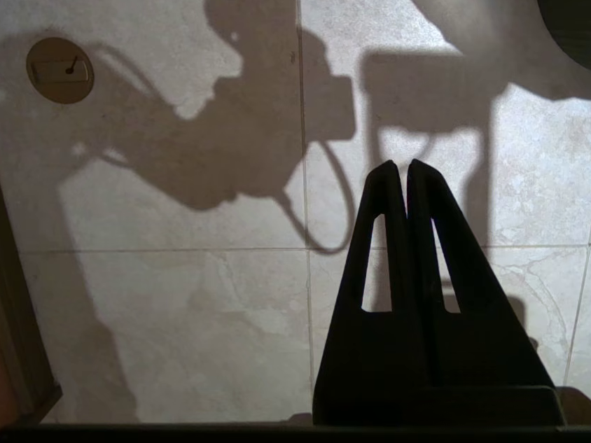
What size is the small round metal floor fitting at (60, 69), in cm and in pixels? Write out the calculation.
Real span: about 5.8 cm
Edge pixels: (38, 92), (81, 49)
Span in pixels = sqrt((81 - 38)^2 + (92 - 49)^2) = 61 px
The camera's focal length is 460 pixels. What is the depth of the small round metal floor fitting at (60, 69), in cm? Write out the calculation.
Distance = focal length * real span / span in pixels = 460 * 5.8 / 61 = 43.7 cm
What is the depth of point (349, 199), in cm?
46.8
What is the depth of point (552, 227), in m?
0.482
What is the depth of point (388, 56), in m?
0.426
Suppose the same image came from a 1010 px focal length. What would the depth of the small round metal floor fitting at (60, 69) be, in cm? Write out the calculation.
Distance = focal length * real span / span in pixels = 1010 * 5.8 / 61 = 96.0 cm
